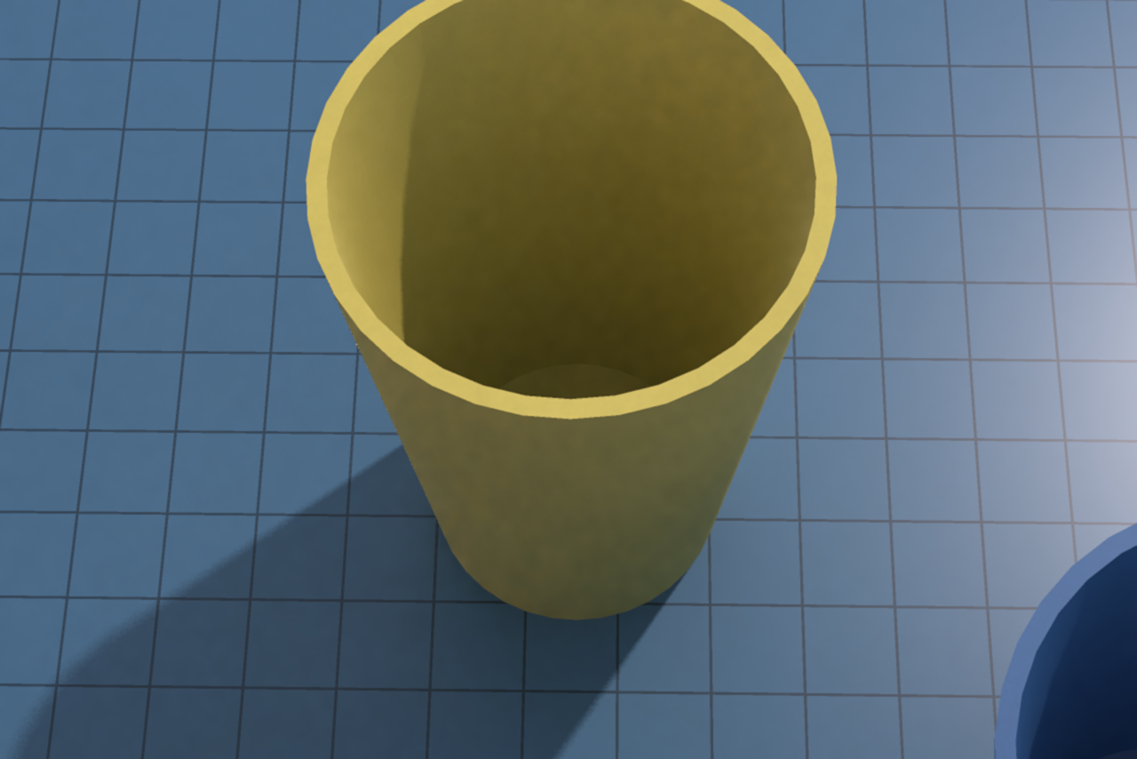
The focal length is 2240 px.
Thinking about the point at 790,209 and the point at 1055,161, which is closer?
the point at 790,209

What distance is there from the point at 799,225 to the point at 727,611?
0.338ft

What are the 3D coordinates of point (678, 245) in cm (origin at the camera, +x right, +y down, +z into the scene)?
(1.9, -2.3, 39.0)

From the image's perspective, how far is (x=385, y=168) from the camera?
0.353 meters

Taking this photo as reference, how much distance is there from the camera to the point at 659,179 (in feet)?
1.241

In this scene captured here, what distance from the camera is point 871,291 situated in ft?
1.460

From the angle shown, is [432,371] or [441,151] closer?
[432,371]

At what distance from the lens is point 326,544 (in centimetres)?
42.2

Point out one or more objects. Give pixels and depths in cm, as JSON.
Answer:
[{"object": "cup", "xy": [572, 272], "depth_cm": 40.8}]

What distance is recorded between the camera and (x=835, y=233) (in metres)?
0.451

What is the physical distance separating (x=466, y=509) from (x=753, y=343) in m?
0.074

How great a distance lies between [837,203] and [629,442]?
14.7 cm

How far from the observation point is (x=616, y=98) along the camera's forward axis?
14.34 inches

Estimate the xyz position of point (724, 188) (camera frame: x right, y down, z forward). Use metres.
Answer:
(0.026, -0.031, 0.367)

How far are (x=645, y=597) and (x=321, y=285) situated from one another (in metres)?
0.093

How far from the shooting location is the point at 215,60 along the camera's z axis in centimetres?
47.1

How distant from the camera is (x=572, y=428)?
0.313 metres

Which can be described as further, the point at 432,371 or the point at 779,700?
the point at 779,700
